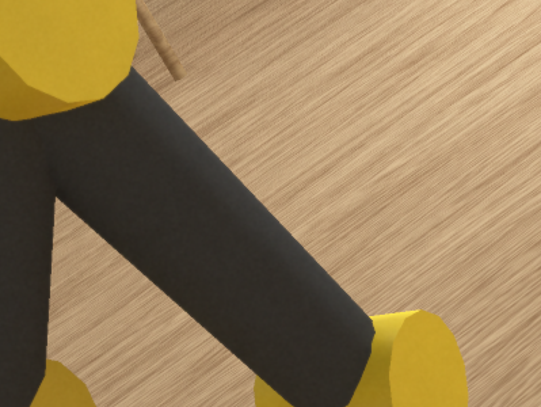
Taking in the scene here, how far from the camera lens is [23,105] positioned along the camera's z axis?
1.383ft

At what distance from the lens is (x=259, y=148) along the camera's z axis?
1574 millimetres

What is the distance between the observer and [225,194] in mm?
504

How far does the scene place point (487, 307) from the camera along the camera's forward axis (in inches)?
37.43

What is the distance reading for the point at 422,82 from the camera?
1.48 meters

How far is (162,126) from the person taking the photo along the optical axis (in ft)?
1.57

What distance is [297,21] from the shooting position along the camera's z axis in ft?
6.72

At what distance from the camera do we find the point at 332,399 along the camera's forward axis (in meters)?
0.57
